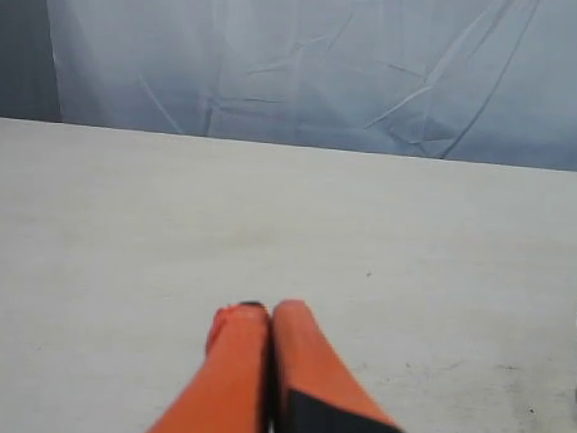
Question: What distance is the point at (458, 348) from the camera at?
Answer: 16.6 in

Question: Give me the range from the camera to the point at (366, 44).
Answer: 27.0 in

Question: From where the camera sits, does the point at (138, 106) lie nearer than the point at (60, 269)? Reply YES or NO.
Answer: NO

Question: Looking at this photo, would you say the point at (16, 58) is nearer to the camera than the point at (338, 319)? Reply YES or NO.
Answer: NO

